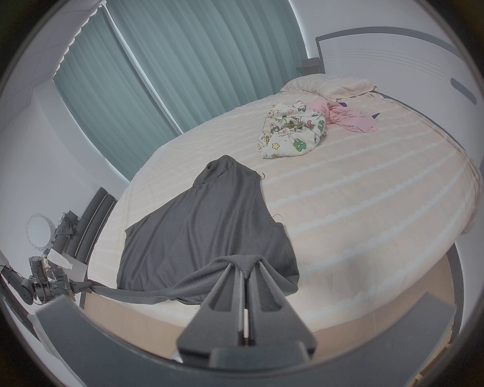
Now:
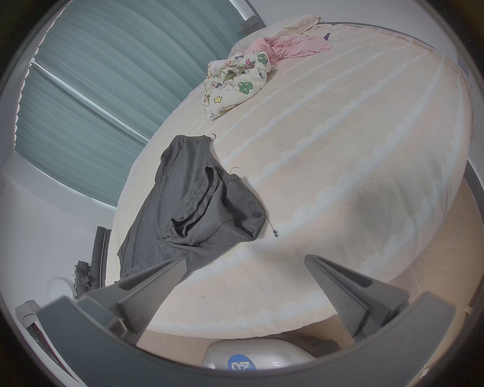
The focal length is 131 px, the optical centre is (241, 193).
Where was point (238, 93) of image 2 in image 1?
[293, 147]
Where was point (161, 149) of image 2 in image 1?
[200, 153]
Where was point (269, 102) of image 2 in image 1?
[315, 170]
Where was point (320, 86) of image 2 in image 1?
[356, 174]
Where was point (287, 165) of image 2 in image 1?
[315, 230]
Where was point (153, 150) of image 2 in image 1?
[188, 147]
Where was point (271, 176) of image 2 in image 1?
[303, 233]
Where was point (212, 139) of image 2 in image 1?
[261, 178]
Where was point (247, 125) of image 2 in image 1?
[293, 182]
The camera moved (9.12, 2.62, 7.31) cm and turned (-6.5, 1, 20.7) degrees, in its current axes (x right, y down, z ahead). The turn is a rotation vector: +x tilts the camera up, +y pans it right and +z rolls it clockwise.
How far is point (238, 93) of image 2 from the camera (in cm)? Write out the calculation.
In image 1: (293, 147)
Lens distortion: too large to triangulate
Depth by eye ≈ 27.6 cm
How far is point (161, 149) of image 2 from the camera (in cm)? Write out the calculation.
In image 1: (200, 153)
Lens distortion: too large to triangulate
Depth by eye ≈ 57.7 cm
